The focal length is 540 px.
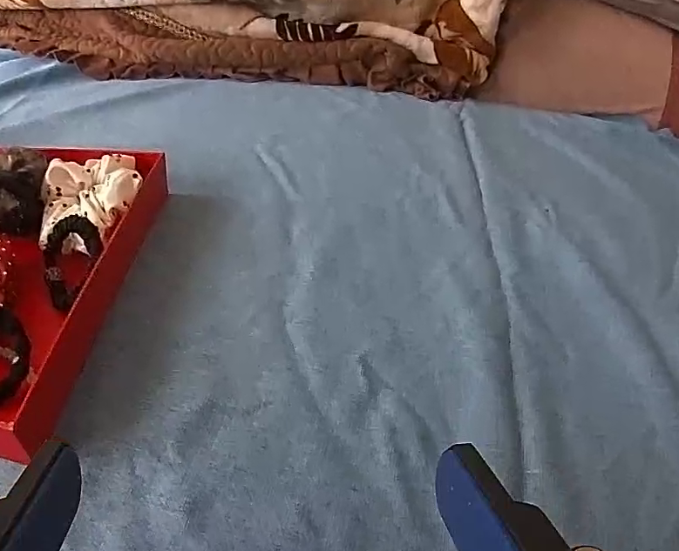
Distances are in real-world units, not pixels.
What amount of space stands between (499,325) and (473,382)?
51mm

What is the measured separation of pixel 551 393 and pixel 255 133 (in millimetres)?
330

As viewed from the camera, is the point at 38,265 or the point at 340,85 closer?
the point at 38,265

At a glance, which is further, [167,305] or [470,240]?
[470,240]

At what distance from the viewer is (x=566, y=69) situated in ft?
1.900

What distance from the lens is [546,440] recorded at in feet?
0.849

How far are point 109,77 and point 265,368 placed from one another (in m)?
0.463

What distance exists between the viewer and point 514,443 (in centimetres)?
25.6

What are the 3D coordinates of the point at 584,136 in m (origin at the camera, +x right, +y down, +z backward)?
(0.278, -0.155, -0.540)

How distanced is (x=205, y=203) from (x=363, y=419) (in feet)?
0.677

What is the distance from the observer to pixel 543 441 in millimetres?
259

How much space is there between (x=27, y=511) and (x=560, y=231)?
1.321ft

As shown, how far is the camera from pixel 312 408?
26.2 centimetres

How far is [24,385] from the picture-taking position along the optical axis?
0.783 feet

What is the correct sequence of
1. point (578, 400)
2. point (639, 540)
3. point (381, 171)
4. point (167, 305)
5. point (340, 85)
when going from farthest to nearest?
point (340, 85) → point (381, 171) → point (167, 305) → point (578, 400) → point (639, 540)

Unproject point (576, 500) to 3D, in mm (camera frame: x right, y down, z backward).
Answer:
(122, 109, -231)

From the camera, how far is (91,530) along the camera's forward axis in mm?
193

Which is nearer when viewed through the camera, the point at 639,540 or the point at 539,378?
the point at 639,540

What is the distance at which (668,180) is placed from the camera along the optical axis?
0.488 m

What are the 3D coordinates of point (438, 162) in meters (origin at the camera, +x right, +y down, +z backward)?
(0.088, -0.098, -0.454)

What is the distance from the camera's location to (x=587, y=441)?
0.260m

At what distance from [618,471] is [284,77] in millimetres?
508

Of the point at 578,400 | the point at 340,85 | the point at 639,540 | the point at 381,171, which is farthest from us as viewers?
the point at 340,85
